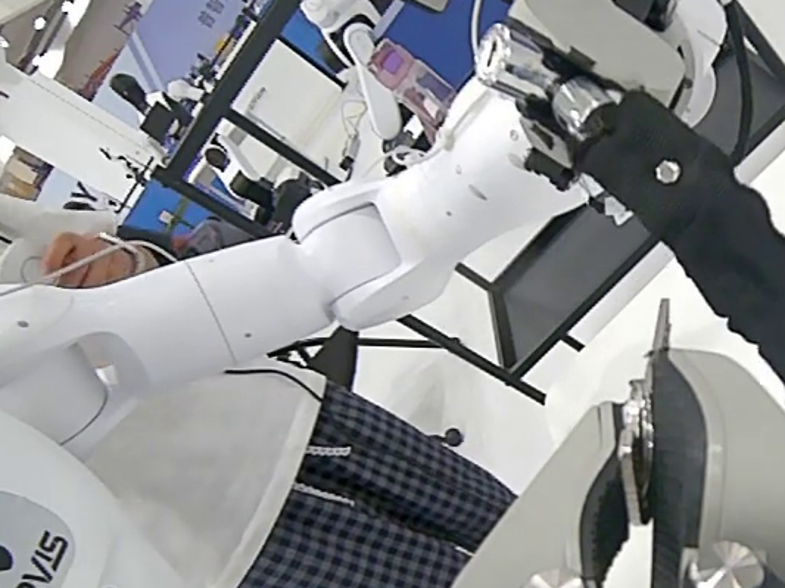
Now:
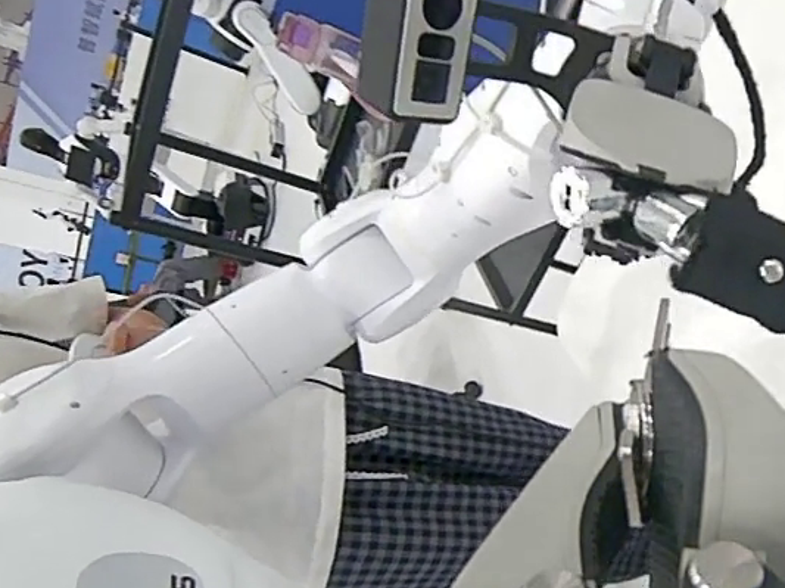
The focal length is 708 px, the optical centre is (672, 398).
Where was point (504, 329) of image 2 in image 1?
[499, 387]
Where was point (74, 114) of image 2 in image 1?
[170, 74]
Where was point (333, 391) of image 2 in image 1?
[310, 395]
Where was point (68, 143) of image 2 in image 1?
[154, 98]
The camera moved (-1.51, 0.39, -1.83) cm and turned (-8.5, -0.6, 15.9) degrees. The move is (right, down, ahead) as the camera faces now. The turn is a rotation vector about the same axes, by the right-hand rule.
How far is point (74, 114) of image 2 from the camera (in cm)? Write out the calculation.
In image 1: (170, 74)
Lens distortion: too large to triangulate
Depth by eye ≈ 437.6 cm
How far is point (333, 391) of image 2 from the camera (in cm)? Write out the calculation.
In image 1: (310, 395)
Lens distortion: small
Corrected for the turn = (310, 395) rotated by (8.5, 0.6, -15.9) degrees = (317, 389)
Disparity in x = 317 − 333 = -16 px
Pixels from centre = 317 − 672 = -355 px
Depth = (focal length × move right − pixels from centre × move ahead) / disparity = (708 × (-1.51) − (-355) × (-1.83)) / (-16) = (-1069.08 − 649.65) / (-16) = -1718.73 / (-16) = 107.4 cm
